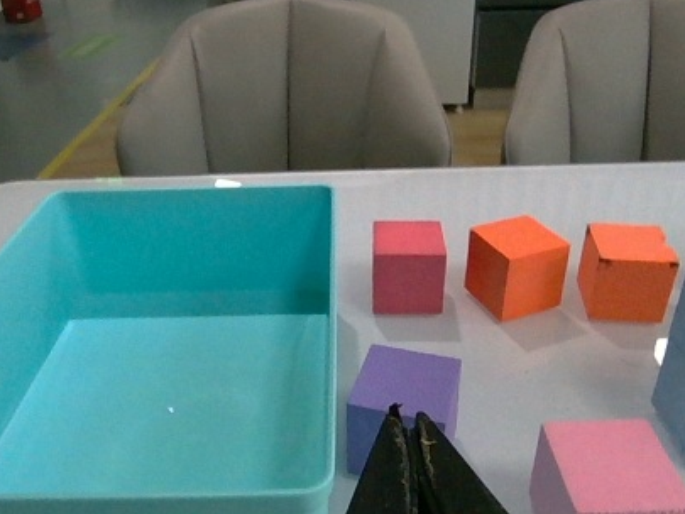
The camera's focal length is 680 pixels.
How far does the camera sit from pixel (474, 188)? Roughly is fine. Answer: 798mm
How far back is pixel (296, 119) relative to pixel (663, 278), as seen by the camera? Roughly is fine. Answer: 503mm
How much farther than pixel (411, 470) is pixel (591, 21) from the camera? Roughly is fine. Answer: 915mm
dist pixel (591, 21) to pixel (474, 188)? Roughly is fine. Answer: 393mm
Which is farther out, pixel (400, 430) or pixel (633, 0)? Answer: Pixel (633, 0)
